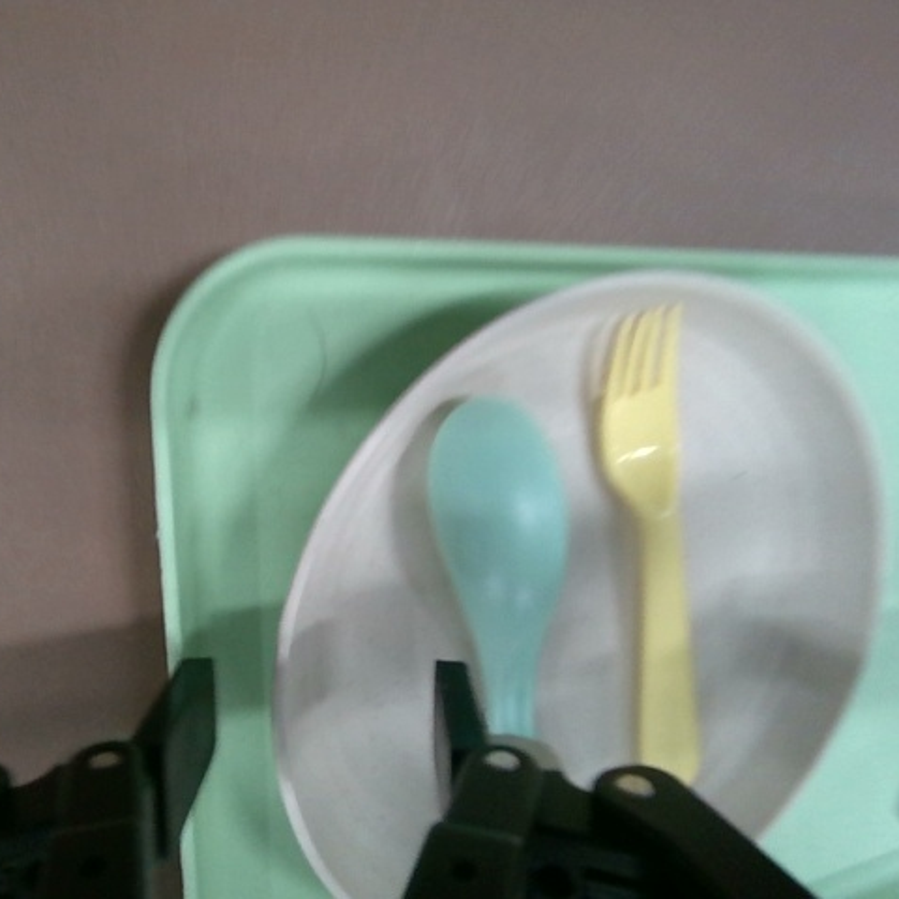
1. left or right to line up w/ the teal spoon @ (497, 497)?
Hmm, right.
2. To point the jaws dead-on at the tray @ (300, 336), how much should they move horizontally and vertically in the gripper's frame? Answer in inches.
To line the gripper up with the tray @ (300, 336) in its own frame, it should move 0.2 inches to the left and 3.5 inches up.
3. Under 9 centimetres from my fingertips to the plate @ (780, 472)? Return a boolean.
False
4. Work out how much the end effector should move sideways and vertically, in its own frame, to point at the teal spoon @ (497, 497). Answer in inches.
The gripper should go 1.6 inches to the right and 2.0 inches up.
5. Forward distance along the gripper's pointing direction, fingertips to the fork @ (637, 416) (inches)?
Looks like 1.2 inches.
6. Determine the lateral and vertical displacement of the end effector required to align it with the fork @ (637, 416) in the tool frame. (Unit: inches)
The in-plane displacement from the gripper axis to the fork @ (637, 416) amounts to 3.2 inches to the right and 2.8 inches up.
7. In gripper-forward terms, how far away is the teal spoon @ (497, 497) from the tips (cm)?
Approx. 1.4 centimetres.
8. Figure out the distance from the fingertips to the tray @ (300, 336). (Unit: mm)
Around 90 millimetres to the tray @ (300, 336).
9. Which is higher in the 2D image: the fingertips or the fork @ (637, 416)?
The fork @ (637, 416) is higher in the 2D image.
